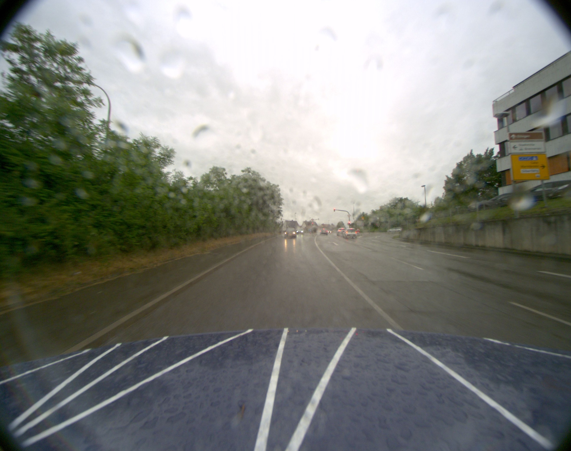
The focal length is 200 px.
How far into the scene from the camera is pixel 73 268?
553 cm

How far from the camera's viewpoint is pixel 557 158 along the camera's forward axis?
1771 centimetres

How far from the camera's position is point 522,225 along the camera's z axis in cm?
1041

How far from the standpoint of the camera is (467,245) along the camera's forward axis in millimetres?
14012

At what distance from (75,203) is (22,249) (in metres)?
1.81

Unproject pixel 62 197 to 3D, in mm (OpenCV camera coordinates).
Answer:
(-6006, -814, 5371)

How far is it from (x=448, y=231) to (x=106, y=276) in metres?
20.7

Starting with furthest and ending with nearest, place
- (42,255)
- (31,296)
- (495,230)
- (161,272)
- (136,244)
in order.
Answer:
(495,230) → (136,244) → (161,272) → (42,255) → (31,296)

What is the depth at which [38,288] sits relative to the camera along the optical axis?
14.5 feet

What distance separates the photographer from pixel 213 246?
541 inches

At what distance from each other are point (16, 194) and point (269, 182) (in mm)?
33998

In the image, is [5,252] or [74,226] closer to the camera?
[5,252]

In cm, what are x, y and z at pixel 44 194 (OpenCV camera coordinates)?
(-618, -85, 512)

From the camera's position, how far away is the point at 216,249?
13931 mm

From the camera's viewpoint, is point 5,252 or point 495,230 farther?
point 495,230

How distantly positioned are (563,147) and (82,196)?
32439 millimetres

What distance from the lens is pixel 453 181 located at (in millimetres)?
28583

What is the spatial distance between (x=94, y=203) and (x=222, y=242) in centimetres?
1013

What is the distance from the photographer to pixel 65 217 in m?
5.38

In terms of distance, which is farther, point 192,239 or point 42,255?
point 192,239

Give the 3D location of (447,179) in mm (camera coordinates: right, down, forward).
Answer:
(23520, -7006, 29397)

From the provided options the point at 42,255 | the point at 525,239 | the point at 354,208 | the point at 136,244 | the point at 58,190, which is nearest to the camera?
the point at 42,255

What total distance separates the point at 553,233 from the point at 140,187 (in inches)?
729
